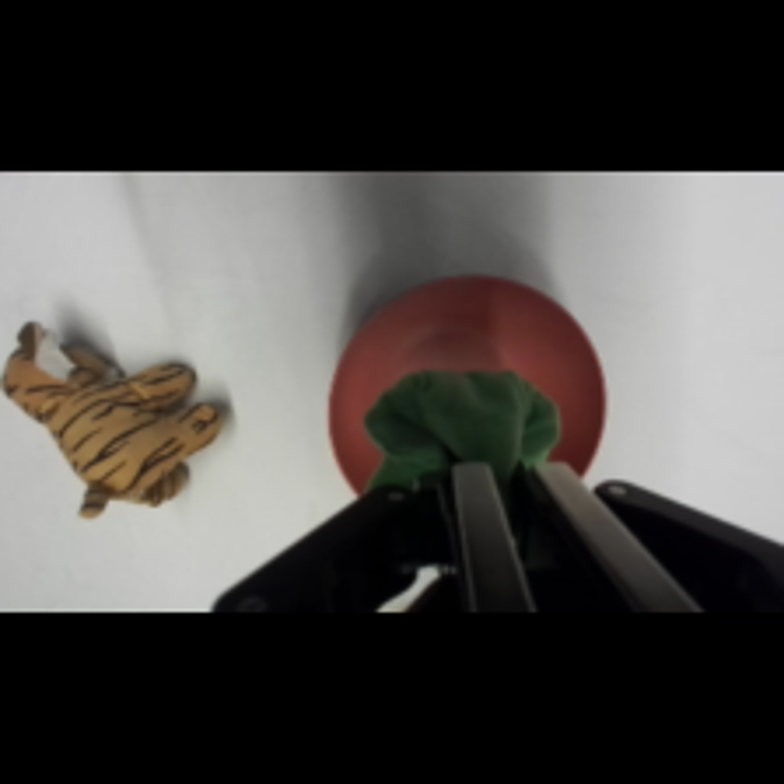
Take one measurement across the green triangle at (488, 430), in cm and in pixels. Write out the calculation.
Actual span ≈ 6.8 cm
Opposite edges: (365, 430), (558, 430)
Span in the image = 558 − 365 = 193 px
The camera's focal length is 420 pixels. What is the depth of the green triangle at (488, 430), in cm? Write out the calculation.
Distance = focal length × actual span ÷ span in the image = 420 × 6.8 ÷ 193 = 14.8 cm
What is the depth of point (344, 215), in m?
0.293
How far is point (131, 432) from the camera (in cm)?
26.8
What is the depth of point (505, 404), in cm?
14.4
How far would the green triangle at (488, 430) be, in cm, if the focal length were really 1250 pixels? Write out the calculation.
Distance = focal length × actual span ÷ span in the image = 1250 × 6.8 ÷ 193 = 44.0 cm
